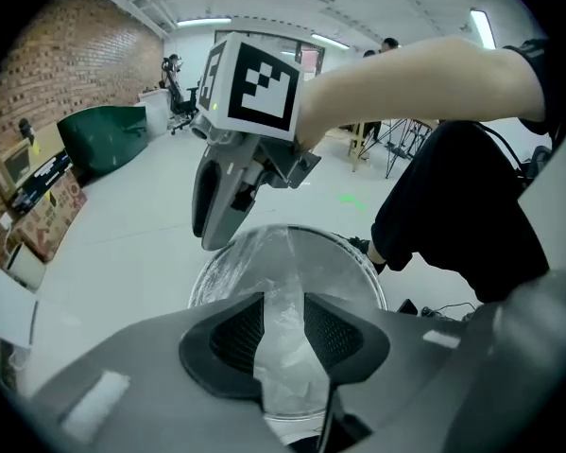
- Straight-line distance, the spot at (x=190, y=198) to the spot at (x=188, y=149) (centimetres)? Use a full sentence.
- The spot at (x=188, y=149) lies at a distance from the spot at (x=190, y=198) of about 86.9 cm.
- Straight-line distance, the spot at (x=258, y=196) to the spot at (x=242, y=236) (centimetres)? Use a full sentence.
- The spot at (x=242, y=236) lies at a distance from the spot at (x=258, y=196) of about 60.0 cm.
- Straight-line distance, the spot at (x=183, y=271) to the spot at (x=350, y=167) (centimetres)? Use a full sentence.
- The spot at (x=350, y=167) lies at a distance from the spot at (x=183, y=271) of about 152.5 cm.
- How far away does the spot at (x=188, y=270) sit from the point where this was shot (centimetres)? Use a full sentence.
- The distance between the camera and the spot at (x=188, y=270) comes out to 43.6 cm.
